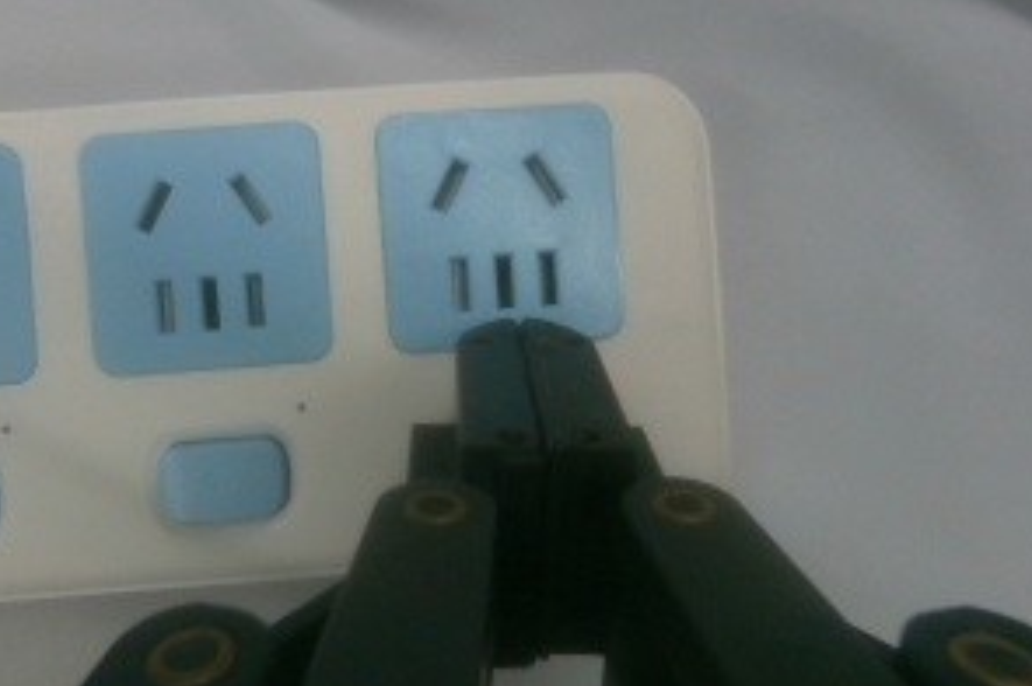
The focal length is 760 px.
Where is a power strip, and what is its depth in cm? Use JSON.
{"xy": [89, 323], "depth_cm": 10.7}
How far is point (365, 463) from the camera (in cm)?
10.8
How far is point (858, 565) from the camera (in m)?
0.142
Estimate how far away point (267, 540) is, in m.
0.108
